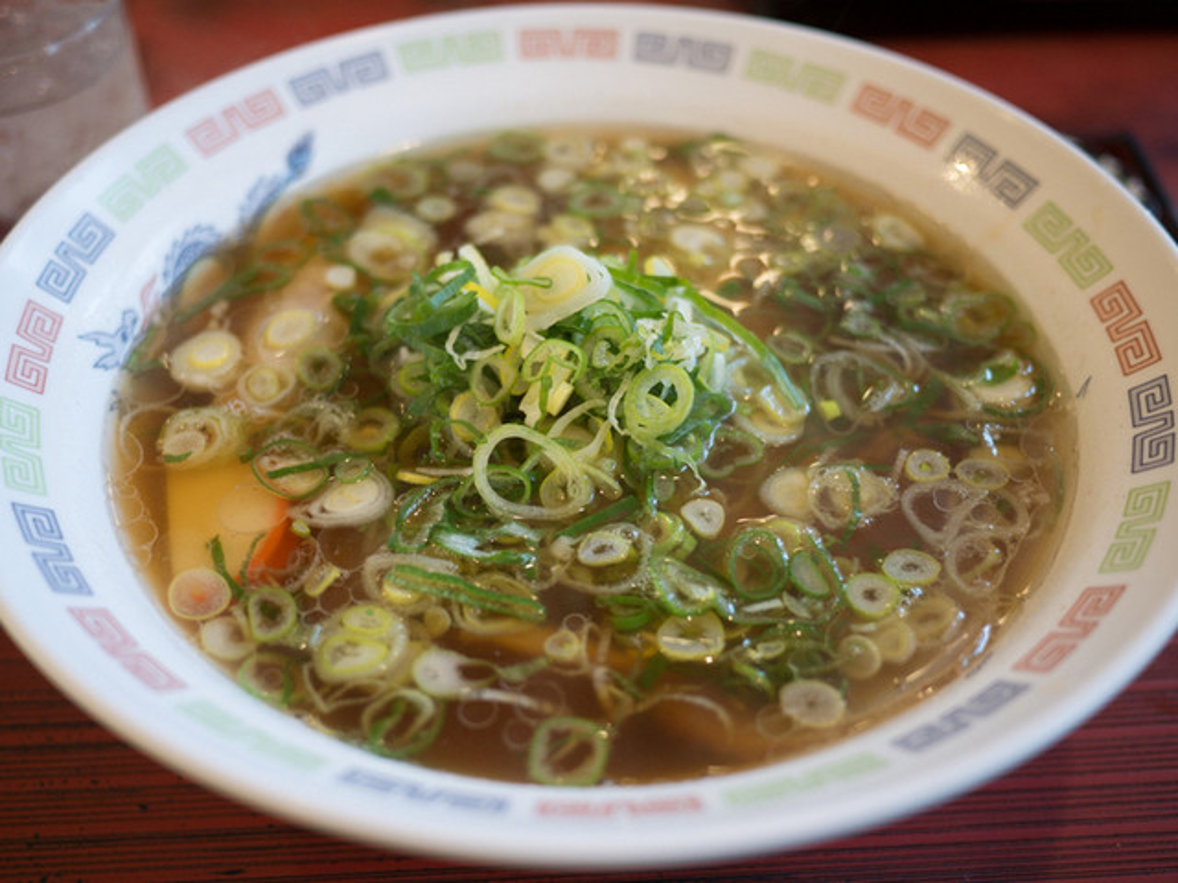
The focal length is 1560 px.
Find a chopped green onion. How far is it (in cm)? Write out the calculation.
Location: (464, 593)
Edges: (387, 573), (543, 613)
Size in pixels = √((543 − 387)² + (613 − 573)²) = 161 px
True size ≈ 2.8 cm
Depth = focal length × true size ÷ size in pixels = 1560 × 2.8 ÷ 161 = 27.1 cm
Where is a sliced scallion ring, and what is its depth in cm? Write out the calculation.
Location: (567, 753)
Edges: (529, 758), (608, 745)
Size in pixels = √((608 − 529)² + (758 − 745)²) = 80 px
True size ≈ 1.3 cm
Depth = focal length × true size ÷ size in pixels = 1560 × 1.3 ÷ 80 = 25.4 cm
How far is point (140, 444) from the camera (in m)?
0.29
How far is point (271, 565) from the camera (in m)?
0.27
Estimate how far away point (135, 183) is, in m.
0.31
